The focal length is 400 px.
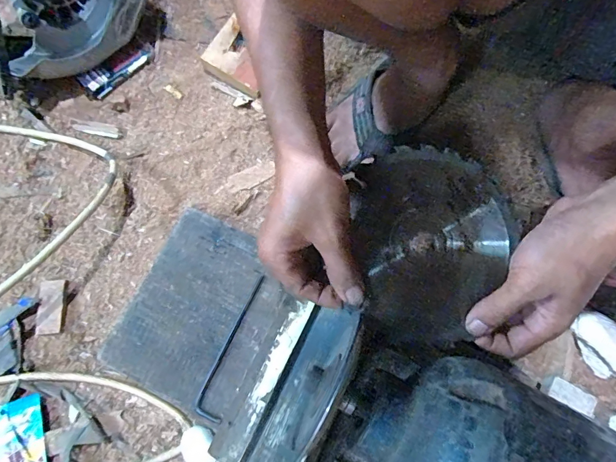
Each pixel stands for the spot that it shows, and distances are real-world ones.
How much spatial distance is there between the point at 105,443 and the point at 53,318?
0.151 m

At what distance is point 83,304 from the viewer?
465 mm

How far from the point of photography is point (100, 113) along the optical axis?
20.93 inches

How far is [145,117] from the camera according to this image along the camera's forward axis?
53.6cm

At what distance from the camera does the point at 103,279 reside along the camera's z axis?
47.7 centimetres

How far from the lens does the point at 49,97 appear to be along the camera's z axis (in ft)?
1.676

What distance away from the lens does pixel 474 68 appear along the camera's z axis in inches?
21.40

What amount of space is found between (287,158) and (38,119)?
0.398 meters

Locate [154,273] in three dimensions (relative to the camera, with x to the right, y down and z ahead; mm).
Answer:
(-173, 48, 445)

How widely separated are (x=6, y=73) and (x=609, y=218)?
609 millimetres

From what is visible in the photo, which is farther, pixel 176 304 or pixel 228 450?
pixel 176 304

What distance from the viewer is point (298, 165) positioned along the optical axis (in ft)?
1.000

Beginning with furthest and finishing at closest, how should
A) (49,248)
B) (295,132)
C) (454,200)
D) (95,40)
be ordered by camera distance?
(95,40) → (49,248) → (454,200) → (295,132)

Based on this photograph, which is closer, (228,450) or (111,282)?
(228,450)

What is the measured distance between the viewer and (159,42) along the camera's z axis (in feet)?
1.828

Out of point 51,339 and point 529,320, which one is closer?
point 529,320

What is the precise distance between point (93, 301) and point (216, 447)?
0.222m

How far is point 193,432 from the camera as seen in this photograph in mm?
421

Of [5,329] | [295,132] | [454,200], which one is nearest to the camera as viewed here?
[295,132]

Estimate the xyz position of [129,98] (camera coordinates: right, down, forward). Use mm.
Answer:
(-243, -180, 536)

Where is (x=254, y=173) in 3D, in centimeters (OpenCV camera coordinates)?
(-6.9, -7.4, 51.4)

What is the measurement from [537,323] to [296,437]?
0.736 ft

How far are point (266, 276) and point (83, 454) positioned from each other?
0.273 m
